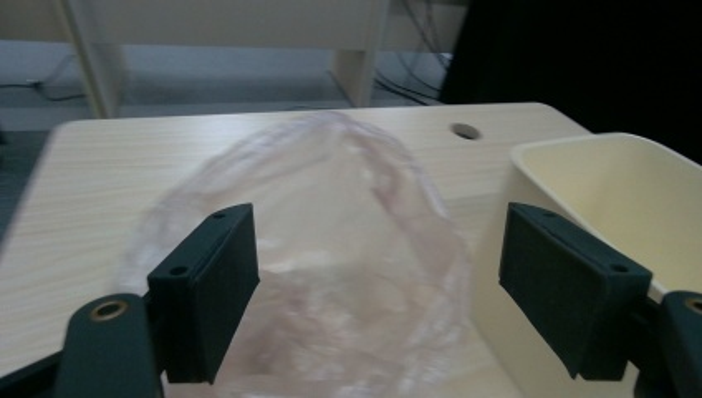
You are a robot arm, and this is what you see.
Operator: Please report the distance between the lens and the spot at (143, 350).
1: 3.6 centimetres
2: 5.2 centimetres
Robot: 2: 5.2 centimetres
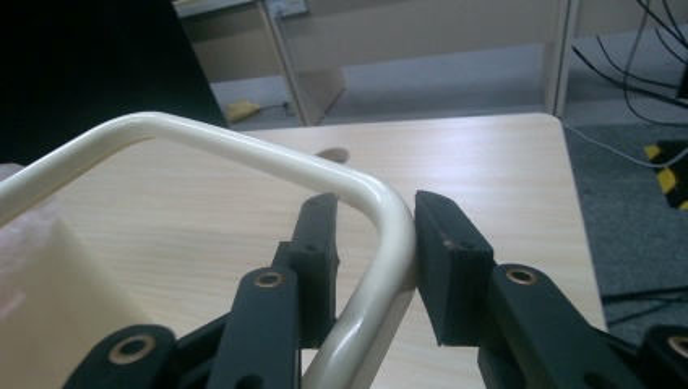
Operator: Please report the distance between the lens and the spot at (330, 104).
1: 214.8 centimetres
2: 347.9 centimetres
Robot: 1: 214.8 centimetres
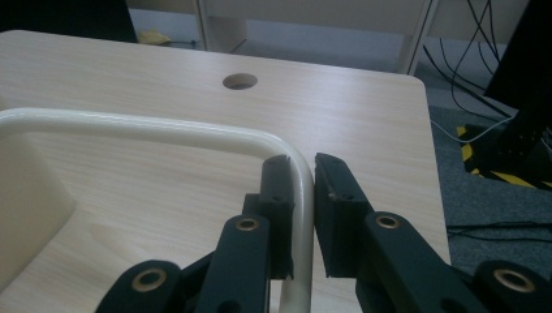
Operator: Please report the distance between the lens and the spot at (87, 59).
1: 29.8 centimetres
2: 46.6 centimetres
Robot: 2: 46.6 centimetres
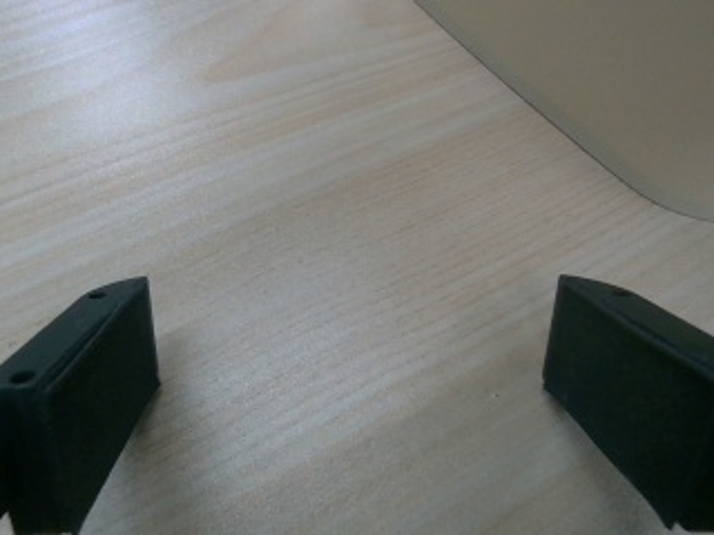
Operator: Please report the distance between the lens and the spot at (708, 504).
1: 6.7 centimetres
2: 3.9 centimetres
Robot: 1: 6.7 centimetres
